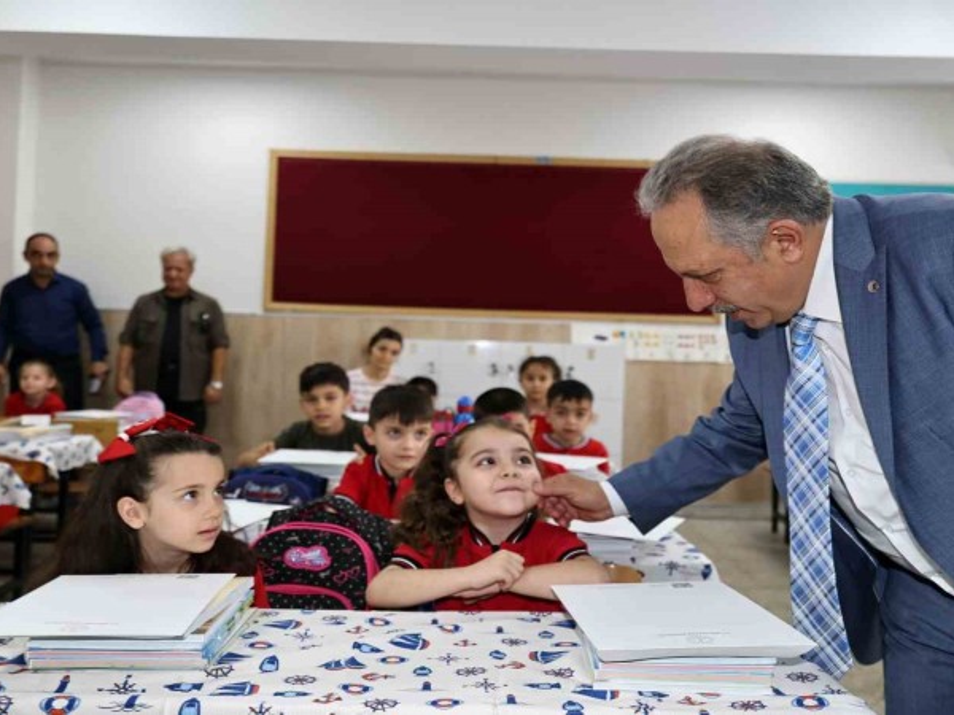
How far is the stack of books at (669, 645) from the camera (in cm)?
114.6
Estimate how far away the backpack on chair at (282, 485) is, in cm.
298.6
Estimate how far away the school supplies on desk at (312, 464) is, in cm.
348.4
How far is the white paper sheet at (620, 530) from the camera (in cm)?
250.4
